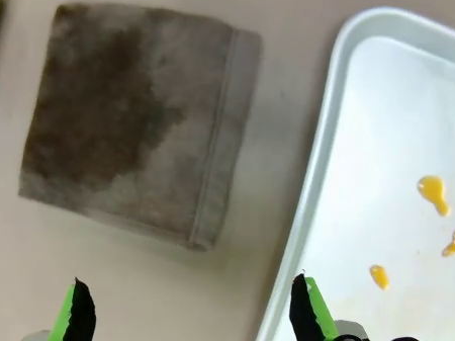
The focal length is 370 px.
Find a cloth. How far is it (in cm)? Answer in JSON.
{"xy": [130, 120], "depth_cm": 26.6}
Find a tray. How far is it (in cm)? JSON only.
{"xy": [360, 181], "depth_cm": 24.6}
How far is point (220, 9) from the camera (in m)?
0.26
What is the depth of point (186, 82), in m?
0.25
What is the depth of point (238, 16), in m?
0.26
